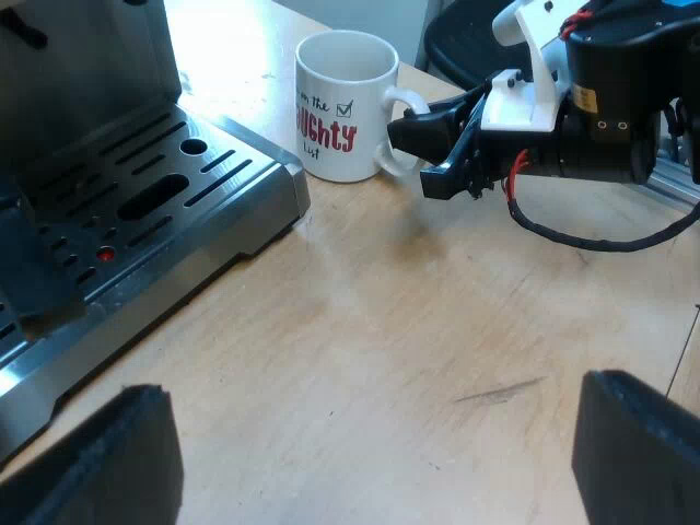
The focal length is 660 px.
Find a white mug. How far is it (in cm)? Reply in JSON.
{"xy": [348, 92], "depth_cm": 48.7}
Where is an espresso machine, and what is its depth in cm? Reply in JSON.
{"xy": [135, 196], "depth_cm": 43.5}
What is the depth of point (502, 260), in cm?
52.3
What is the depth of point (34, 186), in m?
0.43
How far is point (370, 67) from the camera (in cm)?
55.2
